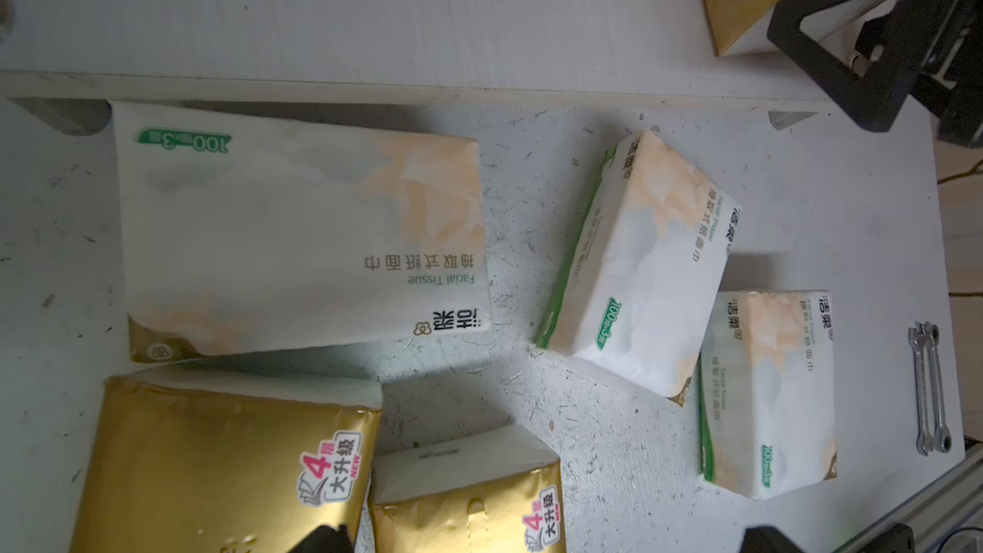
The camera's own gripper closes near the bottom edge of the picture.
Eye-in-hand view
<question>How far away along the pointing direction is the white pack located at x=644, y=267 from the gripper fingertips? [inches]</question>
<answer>6.1</answer>
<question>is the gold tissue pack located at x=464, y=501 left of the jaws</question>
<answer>yes</answer>
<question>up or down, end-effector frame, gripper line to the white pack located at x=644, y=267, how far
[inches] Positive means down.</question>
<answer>-0.2</answer>
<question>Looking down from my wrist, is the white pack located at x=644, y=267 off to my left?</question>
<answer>no</answer>
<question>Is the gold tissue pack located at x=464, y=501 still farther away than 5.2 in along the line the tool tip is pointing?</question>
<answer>no</answer>
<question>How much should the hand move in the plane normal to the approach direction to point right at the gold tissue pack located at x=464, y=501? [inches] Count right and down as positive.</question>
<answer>[-1.4, 2.2]</answer>
